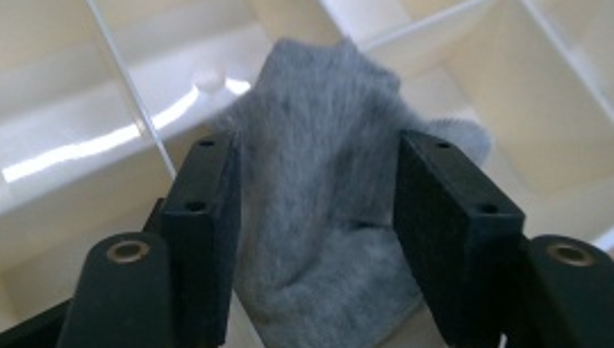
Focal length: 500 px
quick check: the point at (x=85, y=96) or the point at (x=610, y=53) closer to cam?
(1) the point at (x=85, y=96)
(2) the point at (x=610, y=53)
Answer: (1)
quick check: the point at (x=512, y=333) or the point at (x=565, y=130) closer to cam?
(1) the point at (x=512, y=333)
(2) the point at (x=565, y=130)
Answer: (1)
quick check: the point at (x=355, y=171) or the point at (x=35, y=21) closer to cam?
(1) the point at (x=355, y=171)
(2) the point at (x=35, y=21)
Answer: (1)
Estimate how far from the lens the point at (x=119, y=32) is.
(1) 5.8cm
(2) 9.9cm
(3) 16.8cm
(4) 28.6cm
Answer: (3)
How long would a straight line from the point at (x=610, y=53) to the point at (x=85, y=96) be?
(1) 13.5cm
(2) 28.0cm
(3) 40.4cm
(4) 19.5cm
Answer: (4)
